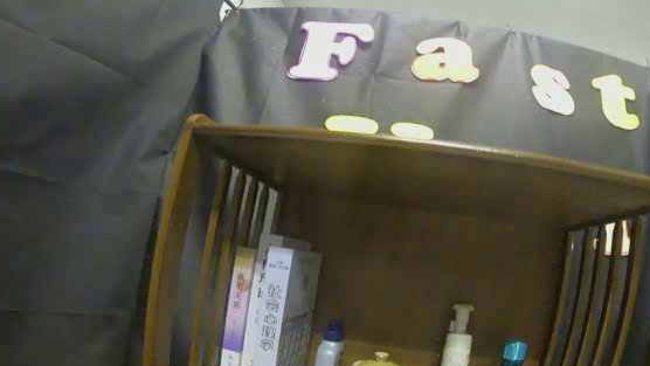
<question>Of the point at [274, 158] and the point at [302, 96], which sits deeper in the scene?</question>
<answer>point at [302, 96]</answer>
<question>Estimate, in the real 3D scene, the distance from the point at [164, 320] to the point at [281, 91]. Measure in mm.</question>
<answer>1093</answer>
<question>How much deeper does the point at [281, 91] sit in the image than the point at [161, 99] in mm?</question>
<answer>203</answer>
<question>I'd like to know which is nearer the camera: the point at [630, 78] or the point at [62, 152].</question>
<answer>point at [62, 152]</answer>
